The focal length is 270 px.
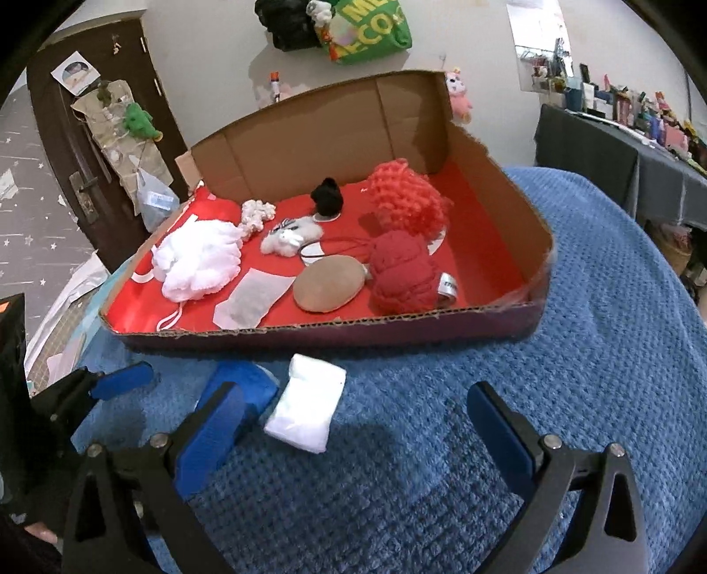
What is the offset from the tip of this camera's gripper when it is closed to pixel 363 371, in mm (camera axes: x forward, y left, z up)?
(21, -4, 0)

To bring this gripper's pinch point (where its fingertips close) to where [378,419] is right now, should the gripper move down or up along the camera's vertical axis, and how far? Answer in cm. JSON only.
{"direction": "down", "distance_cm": 2.1}

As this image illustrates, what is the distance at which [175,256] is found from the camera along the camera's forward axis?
20.1cm

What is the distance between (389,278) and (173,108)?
172.0 centimetres

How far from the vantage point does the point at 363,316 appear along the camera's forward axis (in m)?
0.175

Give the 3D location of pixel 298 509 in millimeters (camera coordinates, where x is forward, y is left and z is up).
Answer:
(104, 28, -100)

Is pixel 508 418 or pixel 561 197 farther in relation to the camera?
pixel 561 197

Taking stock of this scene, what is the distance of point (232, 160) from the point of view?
1.031ft

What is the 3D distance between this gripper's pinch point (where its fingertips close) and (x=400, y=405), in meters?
0.027

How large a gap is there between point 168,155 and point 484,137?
62.47 inches

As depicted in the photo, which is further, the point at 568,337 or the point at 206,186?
the point at 206,186

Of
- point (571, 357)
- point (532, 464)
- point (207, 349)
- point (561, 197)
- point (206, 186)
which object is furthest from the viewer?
point (206, 186)

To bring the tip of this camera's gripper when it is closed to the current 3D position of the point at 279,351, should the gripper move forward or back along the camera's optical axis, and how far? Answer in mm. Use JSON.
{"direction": "forward", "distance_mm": 33}

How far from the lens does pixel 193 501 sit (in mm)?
111

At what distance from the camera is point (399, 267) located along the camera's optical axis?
15.6 cm

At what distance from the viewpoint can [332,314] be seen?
0.181 m

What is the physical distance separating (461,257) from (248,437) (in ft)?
0.620

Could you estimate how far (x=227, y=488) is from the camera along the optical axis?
0.116m

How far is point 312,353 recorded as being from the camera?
16.4 cm

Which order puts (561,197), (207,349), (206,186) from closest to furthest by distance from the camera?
1. (207,349)
2. (561,197)
3. (206,186)

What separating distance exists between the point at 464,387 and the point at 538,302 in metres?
0.057

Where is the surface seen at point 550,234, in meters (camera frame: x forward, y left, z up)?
(0.086, -0.080, 0.029)

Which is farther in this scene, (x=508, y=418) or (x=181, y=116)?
(x=181, y=116)

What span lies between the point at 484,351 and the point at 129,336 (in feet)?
0.903

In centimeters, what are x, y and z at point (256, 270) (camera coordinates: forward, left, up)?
(22.6, 8.6, 3.2)

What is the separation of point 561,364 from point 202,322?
26.9 cm

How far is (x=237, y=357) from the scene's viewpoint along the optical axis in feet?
0.578
